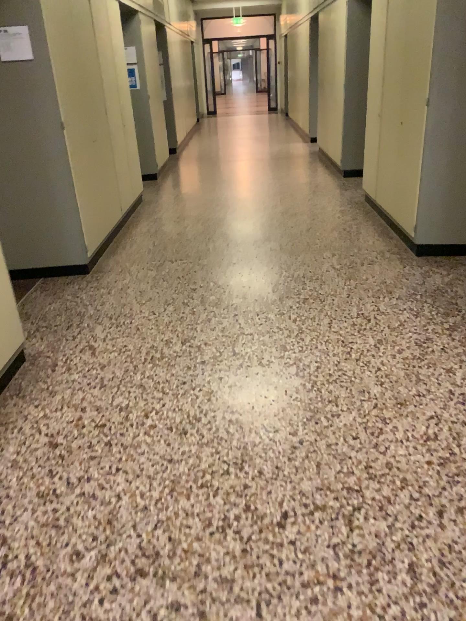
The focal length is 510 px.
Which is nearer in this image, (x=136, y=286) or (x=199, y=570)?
(x=199, y=570)

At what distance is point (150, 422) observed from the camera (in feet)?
7.83

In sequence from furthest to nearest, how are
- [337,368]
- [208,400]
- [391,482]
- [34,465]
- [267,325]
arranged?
[267,325], [337,368], [208,400], [34,465], [391,482]

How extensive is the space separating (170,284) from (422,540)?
263 centimetres

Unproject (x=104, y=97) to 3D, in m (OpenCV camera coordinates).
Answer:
(-1.20, -1.94, 4.82)

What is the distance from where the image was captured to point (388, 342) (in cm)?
291

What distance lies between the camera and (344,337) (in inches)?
118

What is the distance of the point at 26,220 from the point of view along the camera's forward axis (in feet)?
12.8

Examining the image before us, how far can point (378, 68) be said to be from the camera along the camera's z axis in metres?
4.60

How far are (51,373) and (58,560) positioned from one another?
4.18 feet

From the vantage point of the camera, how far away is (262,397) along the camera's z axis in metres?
2.51

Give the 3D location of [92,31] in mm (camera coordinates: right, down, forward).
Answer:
(-1192, -2323, 4375)

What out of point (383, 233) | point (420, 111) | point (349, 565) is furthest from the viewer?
point (383, 233)

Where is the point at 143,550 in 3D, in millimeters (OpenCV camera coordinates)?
(-301, 838, 1739)

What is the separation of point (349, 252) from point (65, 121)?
246cm

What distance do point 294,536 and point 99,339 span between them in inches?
72.2

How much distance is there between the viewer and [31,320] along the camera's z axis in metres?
3.47

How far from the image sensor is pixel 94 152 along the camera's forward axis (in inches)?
176

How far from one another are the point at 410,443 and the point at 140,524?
112cm

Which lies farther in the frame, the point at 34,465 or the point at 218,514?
the point at 34,465

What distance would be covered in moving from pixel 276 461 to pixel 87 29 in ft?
12.8

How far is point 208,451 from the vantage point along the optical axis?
2.18 meters

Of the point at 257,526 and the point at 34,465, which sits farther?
the point at 34,465
